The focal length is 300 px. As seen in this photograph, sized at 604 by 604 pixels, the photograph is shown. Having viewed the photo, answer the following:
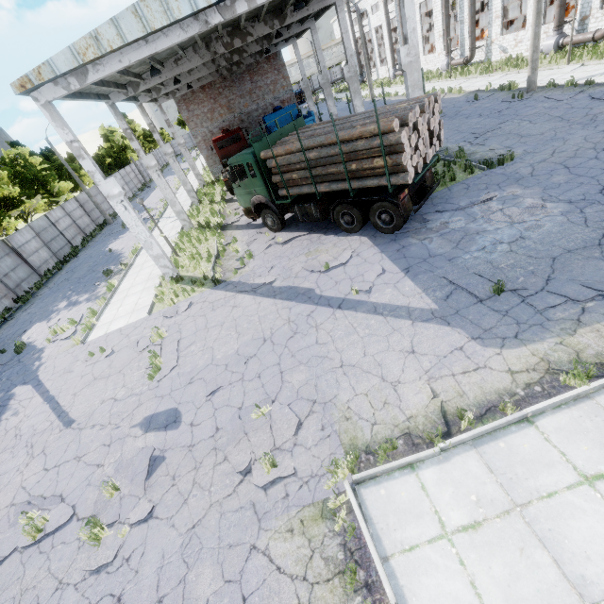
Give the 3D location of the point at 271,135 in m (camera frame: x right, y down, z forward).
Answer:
(-1.23, -6.67, 12.09)

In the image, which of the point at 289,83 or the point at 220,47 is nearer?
the point at 220,47

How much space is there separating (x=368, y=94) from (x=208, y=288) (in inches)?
1599

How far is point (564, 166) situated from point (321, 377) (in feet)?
36.5

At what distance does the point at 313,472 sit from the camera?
17.7 feet

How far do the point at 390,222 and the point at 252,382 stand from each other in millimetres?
7263

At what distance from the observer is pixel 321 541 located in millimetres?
4566

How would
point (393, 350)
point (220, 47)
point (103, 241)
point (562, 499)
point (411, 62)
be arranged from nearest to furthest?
point (562, 499), point (393, 350), point (411, 62), point (220, 47), point (103, 241)

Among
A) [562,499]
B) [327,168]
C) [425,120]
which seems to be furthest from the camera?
[327,168]

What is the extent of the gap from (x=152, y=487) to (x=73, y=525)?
5.87 feet

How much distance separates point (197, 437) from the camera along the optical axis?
6.86 metres

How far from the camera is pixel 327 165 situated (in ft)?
34.1

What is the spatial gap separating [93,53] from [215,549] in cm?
1381

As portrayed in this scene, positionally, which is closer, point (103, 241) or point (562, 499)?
point (562, 499)

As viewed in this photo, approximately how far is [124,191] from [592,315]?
1504 centimetres

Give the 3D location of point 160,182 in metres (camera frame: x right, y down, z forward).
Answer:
(-8.62, -7.29, 18.45)

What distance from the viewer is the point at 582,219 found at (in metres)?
7.98

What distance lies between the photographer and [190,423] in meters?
7.27

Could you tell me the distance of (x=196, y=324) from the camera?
1070cm

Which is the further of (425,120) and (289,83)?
(289,83)

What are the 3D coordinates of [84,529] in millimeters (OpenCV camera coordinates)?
(-3995, 4186, 5547)

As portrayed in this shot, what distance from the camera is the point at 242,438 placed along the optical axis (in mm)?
6438

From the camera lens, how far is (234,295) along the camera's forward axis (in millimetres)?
11328
